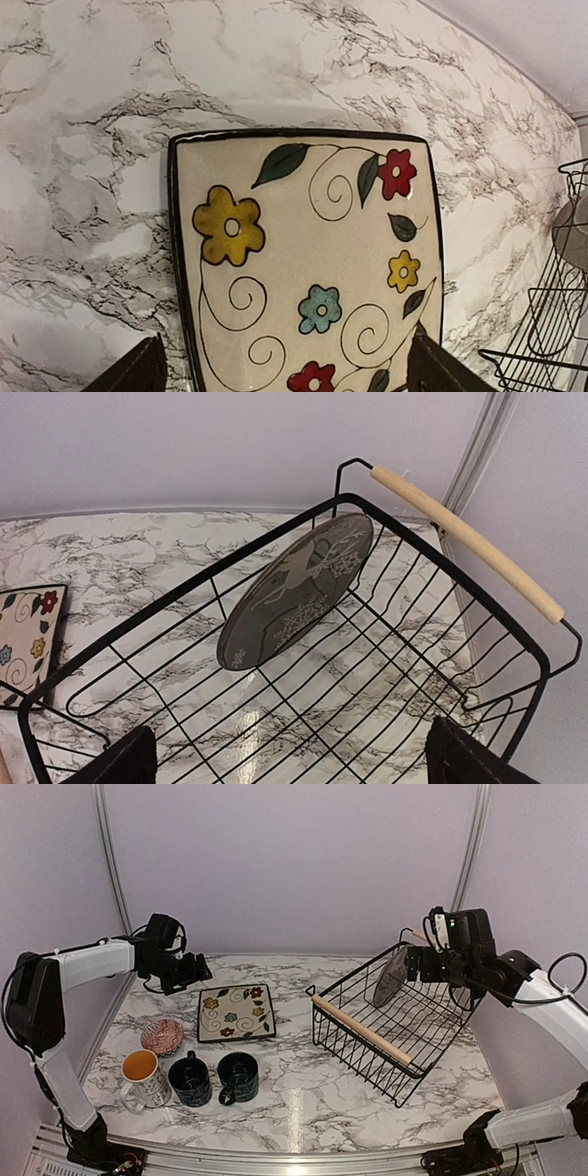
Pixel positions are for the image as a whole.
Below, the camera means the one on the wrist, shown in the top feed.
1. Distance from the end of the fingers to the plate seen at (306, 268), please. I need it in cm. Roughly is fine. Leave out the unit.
12
